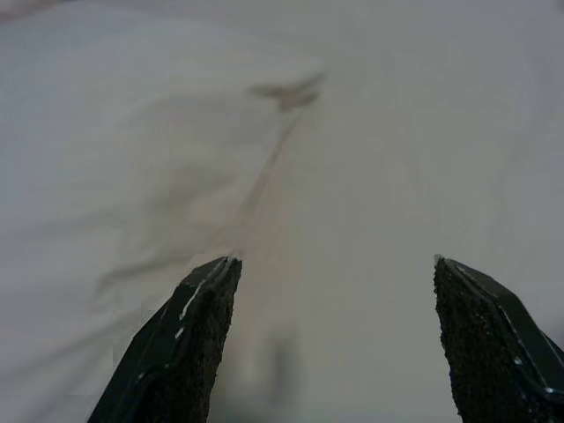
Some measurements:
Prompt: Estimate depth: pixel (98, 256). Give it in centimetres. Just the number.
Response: 24.8

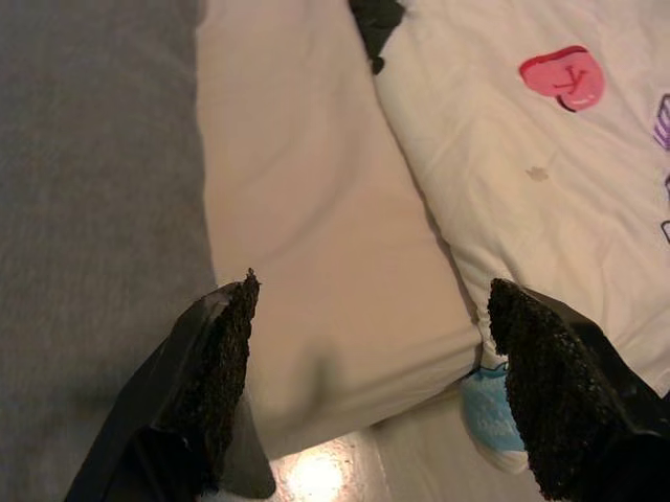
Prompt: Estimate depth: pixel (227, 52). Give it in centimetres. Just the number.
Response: 37.7

